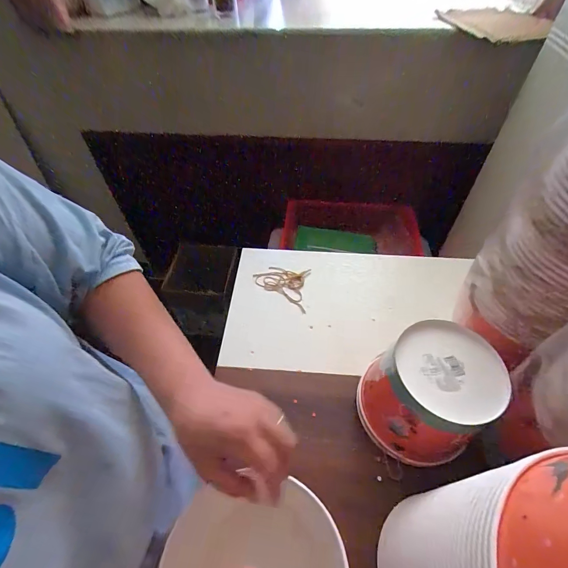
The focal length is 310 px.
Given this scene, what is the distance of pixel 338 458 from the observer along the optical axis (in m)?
0.450

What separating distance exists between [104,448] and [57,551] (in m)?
0.060

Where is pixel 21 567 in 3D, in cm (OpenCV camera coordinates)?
(-15.2, 16.4, 18.2)

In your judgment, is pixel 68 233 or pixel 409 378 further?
pixel 409 378

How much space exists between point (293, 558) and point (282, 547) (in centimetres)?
1.7

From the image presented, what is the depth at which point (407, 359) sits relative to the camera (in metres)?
0.389

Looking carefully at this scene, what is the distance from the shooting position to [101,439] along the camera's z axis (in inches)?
9.28

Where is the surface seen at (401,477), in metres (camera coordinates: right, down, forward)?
(0.161, 0.265, 0.431)

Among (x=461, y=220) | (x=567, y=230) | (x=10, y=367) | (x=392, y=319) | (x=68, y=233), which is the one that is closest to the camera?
(x=10, y=367)

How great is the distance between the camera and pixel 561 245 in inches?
13.18

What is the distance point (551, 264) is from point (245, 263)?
0.504 meters

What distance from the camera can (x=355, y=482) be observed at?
0.431m

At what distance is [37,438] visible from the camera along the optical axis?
19.3cm

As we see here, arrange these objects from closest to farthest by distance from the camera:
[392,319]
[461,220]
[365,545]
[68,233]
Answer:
[68,233] → [365,545] → [392,319] → [461,220]

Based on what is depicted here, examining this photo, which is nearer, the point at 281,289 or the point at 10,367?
the point at 10,367

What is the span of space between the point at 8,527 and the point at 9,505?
1.2 cm

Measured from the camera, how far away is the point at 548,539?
150mm

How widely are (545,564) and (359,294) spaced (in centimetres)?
51.0

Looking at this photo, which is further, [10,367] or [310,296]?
[310,296]

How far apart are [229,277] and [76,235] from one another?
1.228 ft

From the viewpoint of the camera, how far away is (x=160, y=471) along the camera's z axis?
318 mm

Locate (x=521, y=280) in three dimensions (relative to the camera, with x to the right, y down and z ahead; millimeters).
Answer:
(292, -5, 386)

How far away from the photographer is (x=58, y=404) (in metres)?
0.204
